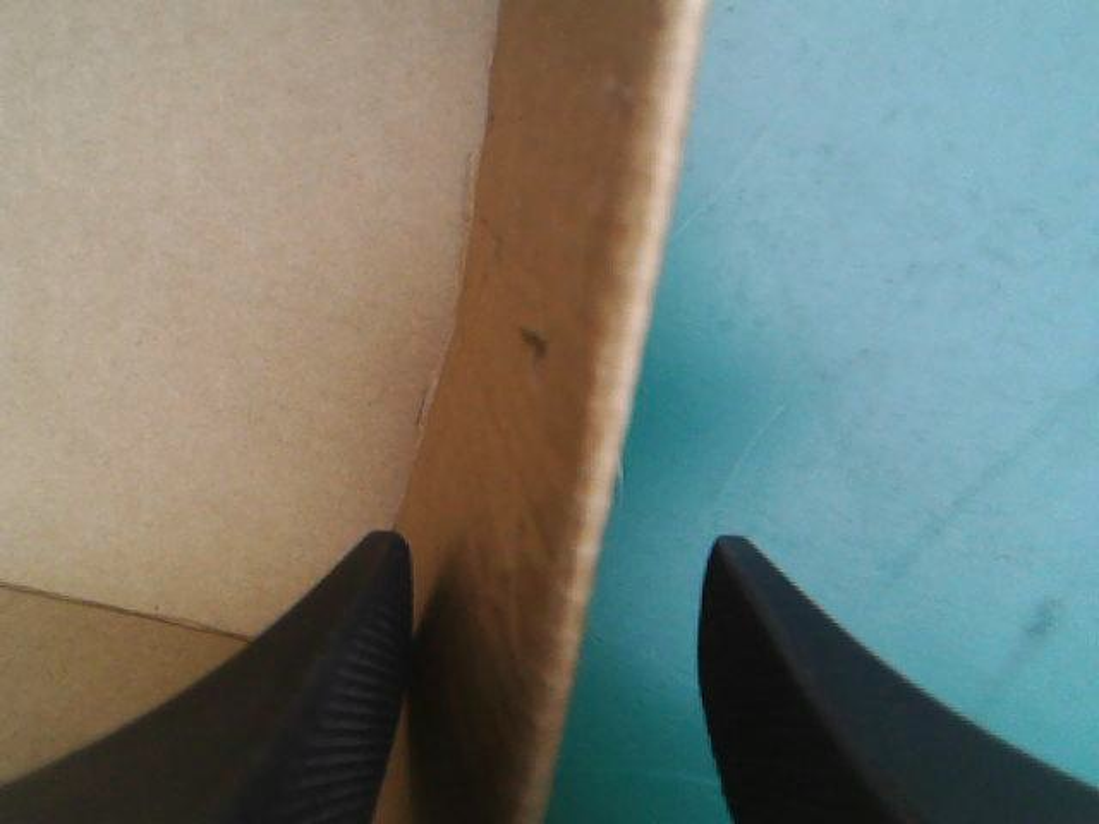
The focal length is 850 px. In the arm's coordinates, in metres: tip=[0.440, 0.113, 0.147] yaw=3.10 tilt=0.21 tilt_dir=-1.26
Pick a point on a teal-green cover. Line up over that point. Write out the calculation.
Teal-green cover: at (893, 344)
Going straight down, the gripper lands at: (556, 595)
Error right in the image ≈ 0.062 m
Error up in the image ≈ 0.031 m
Image right, in the arm's axes = (cos(yaw), sin(yaw)) = (cos(3.10), sin(3.10)) = (-0.999, 0.042)
Image up, in the arm's axes = (-sin(yaw), cos(yaw)) = (-0.042, -0.999)
Move = error right × image right + error up × image up = 0.062 × (-0.999, 0.042) + 0.031 × (-0.042, -0.999) = (-0.063, -0.028) m
Goal = tip + move = (0.440, 0.113) + (-0.063, -0.028) = (0.377, 0.085) m
Length of the move = √((-0.063)² + (-0.028)²) = 0.069 m
Lined up before the move (within 0.02 m)? 0.069 ≥ 0.02, so no
